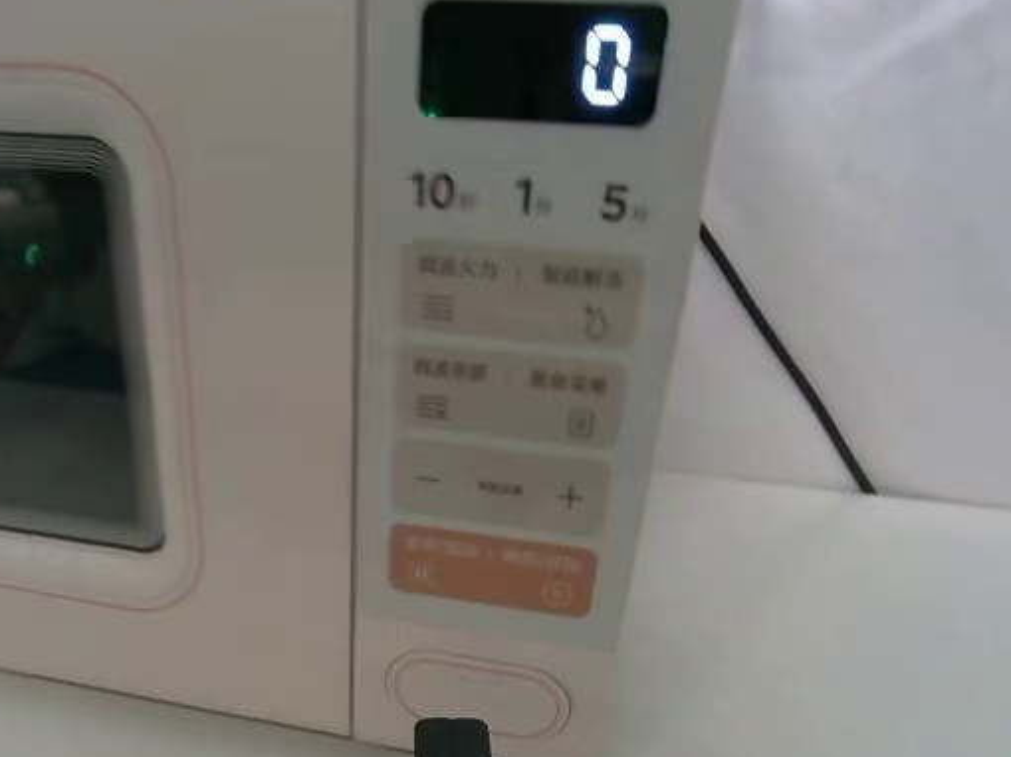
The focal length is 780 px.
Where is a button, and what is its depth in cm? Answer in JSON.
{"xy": [524, 704], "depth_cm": 24.3}
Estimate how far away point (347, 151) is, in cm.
18.5
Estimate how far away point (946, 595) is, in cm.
38.4
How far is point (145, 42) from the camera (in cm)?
18.4
